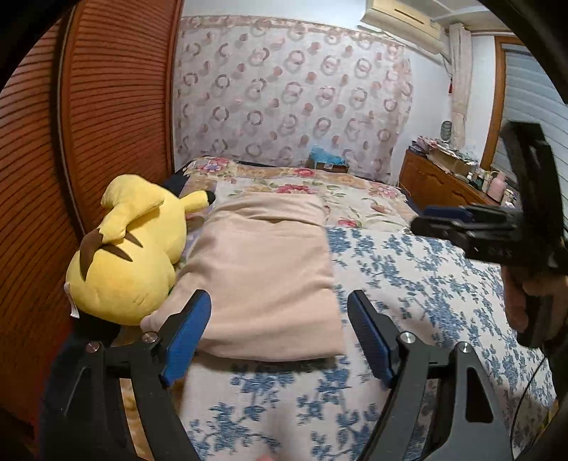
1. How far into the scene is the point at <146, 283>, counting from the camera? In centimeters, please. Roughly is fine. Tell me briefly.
From the viewpoint of this photo, the point at <146, 283> is 34 cm away.
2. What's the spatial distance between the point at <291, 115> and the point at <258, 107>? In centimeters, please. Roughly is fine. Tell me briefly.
The distance separating the point at <291, 115> and the point at <258, 107> is roughly 30 cm.
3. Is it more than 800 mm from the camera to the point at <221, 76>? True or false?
True
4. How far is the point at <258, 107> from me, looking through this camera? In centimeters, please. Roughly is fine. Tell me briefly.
Along the camera's viewing axis, the point at <258, 107> is 165 cm out.
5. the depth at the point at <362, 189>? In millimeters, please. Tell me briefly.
The z-distance from the camera to the point at <362, 189> is 1260 mm.
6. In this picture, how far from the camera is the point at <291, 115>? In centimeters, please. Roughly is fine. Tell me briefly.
The estimated depth of the point at <291, 115> from the camera is 171 cm.
